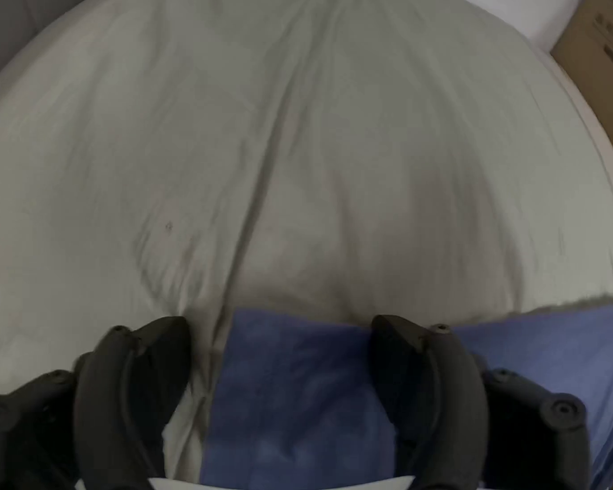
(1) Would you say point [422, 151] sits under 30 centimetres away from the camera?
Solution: yes
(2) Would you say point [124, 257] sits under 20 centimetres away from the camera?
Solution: yes
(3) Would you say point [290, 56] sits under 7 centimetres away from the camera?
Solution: no
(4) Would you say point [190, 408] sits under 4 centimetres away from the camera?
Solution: no
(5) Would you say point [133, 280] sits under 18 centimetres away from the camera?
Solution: yes
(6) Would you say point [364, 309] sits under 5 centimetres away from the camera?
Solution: no
